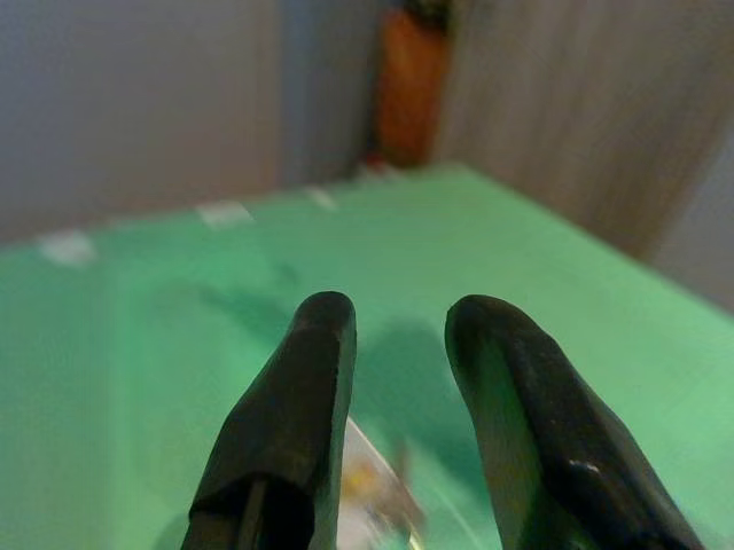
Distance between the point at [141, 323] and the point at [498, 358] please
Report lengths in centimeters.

Approximately 28.4 centimeters

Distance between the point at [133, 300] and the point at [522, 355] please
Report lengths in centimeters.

Approximately 31.0 centimeters

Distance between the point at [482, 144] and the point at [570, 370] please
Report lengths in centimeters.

Approximately 89.6 centimeters

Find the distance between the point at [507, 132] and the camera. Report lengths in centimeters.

Approximately 87.0 centimeters

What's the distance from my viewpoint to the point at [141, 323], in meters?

Approximately 0.303 meters

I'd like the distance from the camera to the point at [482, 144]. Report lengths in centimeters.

Approximately 90.6 centimeters

